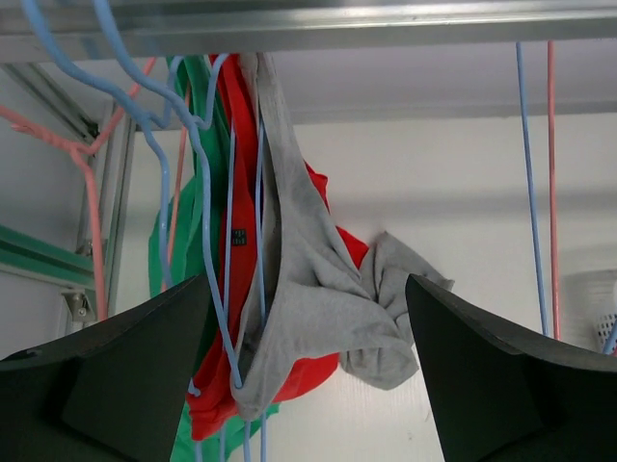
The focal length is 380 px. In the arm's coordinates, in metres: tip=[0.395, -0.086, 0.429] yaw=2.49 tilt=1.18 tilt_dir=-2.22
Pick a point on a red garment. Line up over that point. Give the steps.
Red garment: pixel (213, 408)
Where the gripper would land: (314, 323)
Gap right in the image: about -0.063 m
Gap up in the image: about -0.062 m
Image right, in the arm's axes = (cos(yaw), sin(yaw)) = (cos(2.49), sin(2.49)) = (-0.795, 0.606)
Image up, in the arm's axes = (-sin(yaw), cos(yaw)) = (-0.606, -0.795)
Move = gap right * image right + gap up * image up = -0.063 * (-0.795, 0.606) + (-0.062) * (-0.606, -0.795) = (0.088, 0.011) m
New position = tip + move = (0.395, -0.086) + (0.088, 0.011) = (0.483, -0.075) m
Length of the move = sqrt(0.088^2 + 0.011^2) = 0.089 m
Lined up before the move (within 0.02 m)? 0.089 >= 0.02, so no
